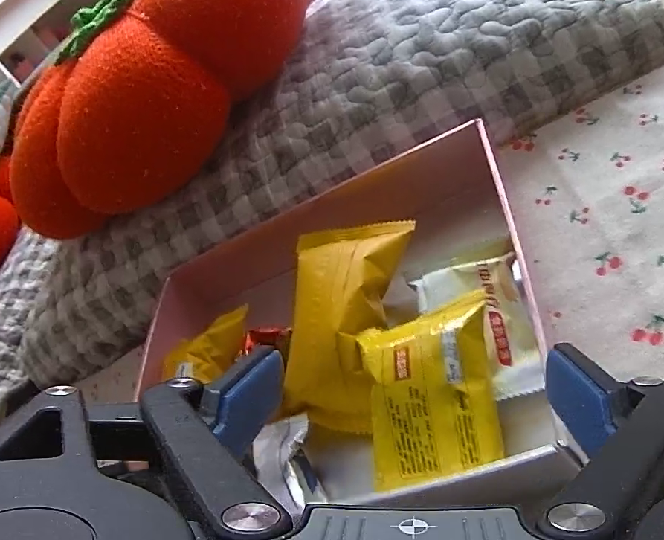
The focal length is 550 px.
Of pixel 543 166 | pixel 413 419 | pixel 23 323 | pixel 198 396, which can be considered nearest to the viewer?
pixel 198 396

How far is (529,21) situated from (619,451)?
0.322m

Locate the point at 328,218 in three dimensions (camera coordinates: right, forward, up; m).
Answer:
(-0.003, 0.349, 0.032)

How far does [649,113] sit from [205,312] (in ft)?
1.107

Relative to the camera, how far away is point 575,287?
0.253 m

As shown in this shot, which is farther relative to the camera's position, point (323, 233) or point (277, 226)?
point (277, 226)

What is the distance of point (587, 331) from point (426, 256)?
109 mm

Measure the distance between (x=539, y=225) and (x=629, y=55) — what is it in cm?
13.9

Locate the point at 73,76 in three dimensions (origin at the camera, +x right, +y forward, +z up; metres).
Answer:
(-0.208, 0.385, 0.144)

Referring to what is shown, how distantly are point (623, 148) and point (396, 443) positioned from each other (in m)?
0.206

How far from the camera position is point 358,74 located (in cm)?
36.6

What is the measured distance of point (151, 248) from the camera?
0.431 metres

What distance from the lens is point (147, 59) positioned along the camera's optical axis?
342 millimetres

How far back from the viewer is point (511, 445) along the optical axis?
8.71 inches

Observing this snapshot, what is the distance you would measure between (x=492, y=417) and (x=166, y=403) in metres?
0.158

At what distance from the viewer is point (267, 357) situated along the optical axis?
0.132m

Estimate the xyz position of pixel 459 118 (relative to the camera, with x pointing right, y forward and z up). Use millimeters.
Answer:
(80, 338, 96)

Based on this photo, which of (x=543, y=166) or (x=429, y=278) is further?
(x=543, y=166)

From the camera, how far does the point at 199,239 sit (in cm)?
41.3

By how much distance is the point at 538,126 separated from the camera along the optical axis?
33.1cm

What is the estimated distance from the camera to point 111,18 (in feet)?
1.297

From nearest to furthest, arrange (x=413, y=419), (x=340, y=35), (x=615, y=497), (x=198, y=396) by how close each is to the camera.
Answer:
1. (x=615, y=497)
2. (x=198, y=396)
3. (x=413, y=419)
4. (x=340, y=35)

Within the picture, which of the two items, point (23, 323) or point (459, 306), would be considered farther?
point (23, 323)
